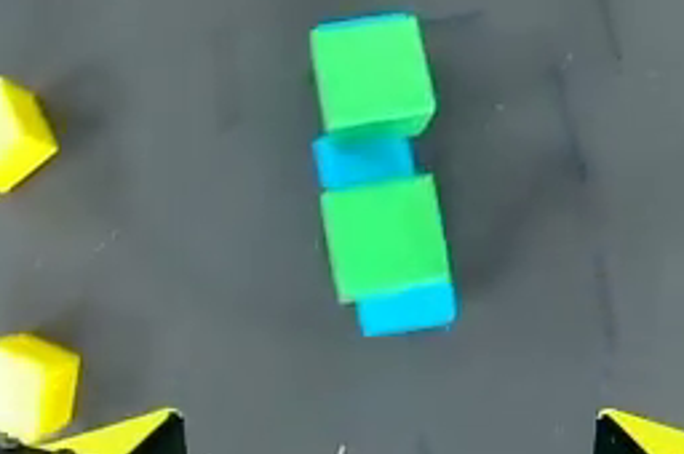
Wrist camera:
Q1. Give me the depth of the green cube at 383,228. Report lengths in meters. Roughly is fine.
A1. I'd say 0.15 m.

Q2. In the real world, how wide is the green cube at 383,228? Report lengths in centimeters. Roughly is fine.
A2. About 3 cm.

